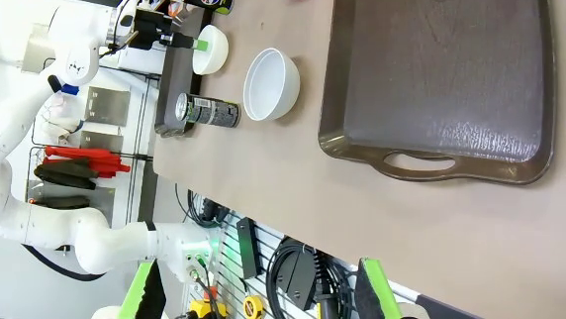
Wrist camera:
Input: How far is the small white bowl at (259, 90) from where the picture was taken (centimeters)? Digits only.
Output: 58.2
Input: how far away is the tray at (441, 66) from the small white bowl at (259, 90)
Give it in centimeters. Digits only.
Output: 31.7
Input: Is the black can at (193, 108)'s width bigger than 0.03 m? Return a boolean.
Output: true
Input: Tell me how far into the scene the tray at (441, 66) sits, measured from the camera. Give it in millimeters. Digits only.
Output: 323
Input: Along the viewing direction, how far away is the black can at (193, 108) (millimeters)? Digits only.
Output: 633
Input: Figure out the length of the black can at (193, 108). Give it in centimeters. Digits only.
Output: 12.3
